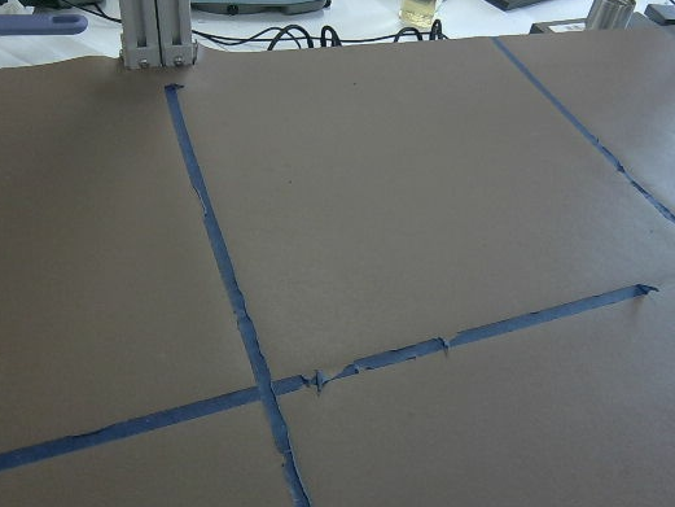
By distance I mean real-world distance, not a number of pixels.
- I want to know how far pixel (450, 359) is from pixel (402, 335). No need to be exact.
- 36 millimeters
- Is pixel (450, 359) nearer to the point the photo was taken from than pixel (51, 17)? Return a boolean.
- true
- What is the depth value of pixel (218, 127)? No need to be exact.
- 550 millimeters
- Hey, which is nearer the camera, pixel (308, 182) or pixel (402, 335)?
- pixel (402, 335)
